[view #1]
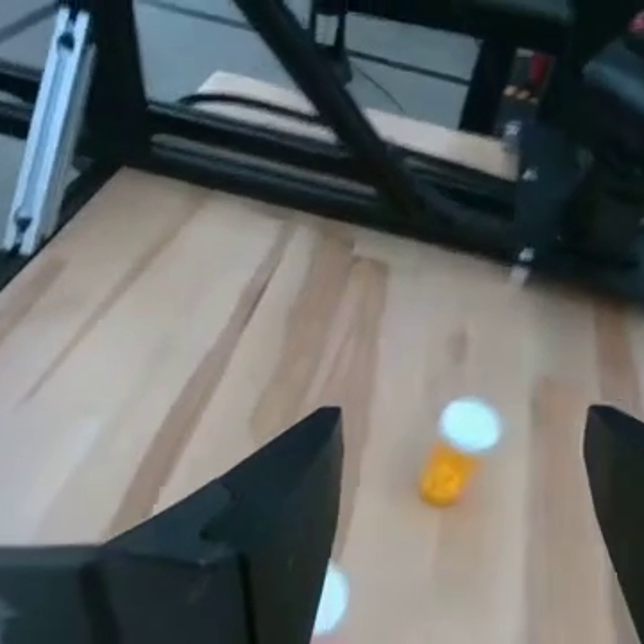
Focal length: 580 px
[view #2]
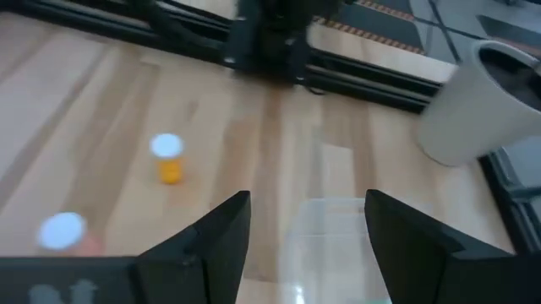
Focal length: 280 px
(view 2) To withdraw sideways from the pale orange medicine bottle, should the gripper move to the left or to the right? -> right
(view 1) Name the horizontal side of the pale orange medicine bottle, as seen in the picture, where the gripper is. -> left
